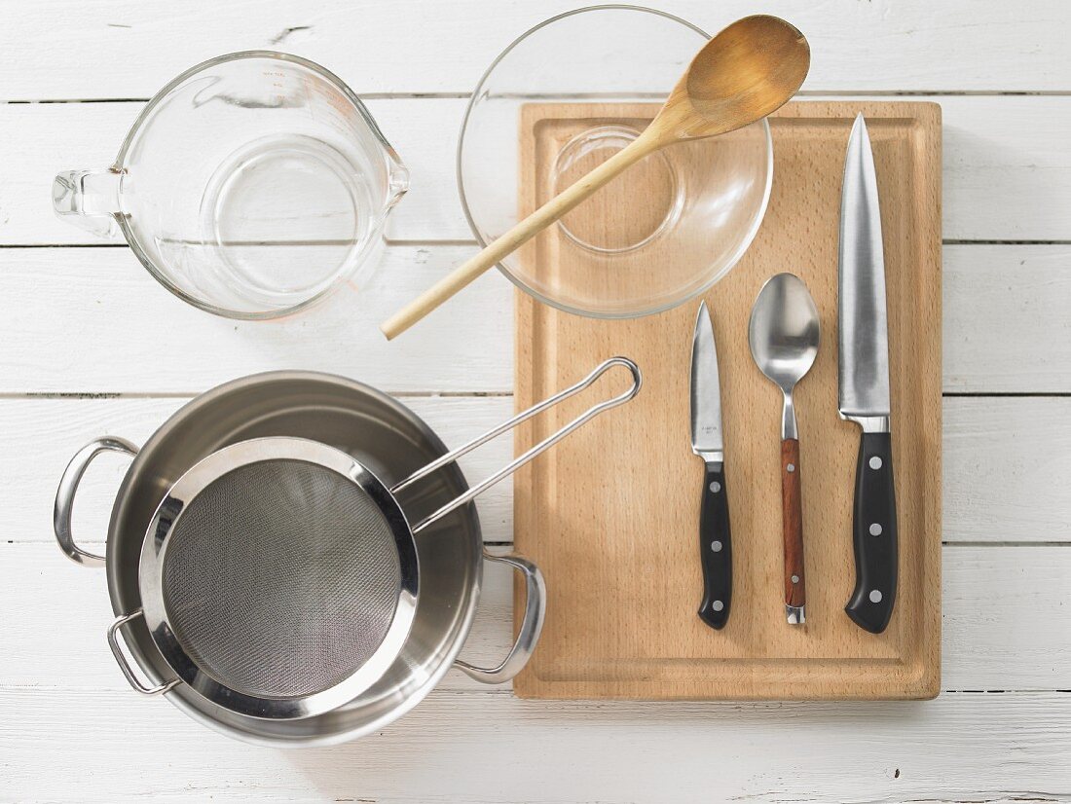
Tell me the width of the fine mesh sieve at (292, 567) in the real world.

6.2 in.

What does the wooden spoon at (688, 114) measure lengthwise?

11.2 in.

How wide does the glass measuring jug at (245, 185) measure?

6.4 in.

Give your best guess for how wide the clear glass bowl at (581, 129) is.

7.2 in.

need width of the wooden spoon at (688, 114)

2.1 in.

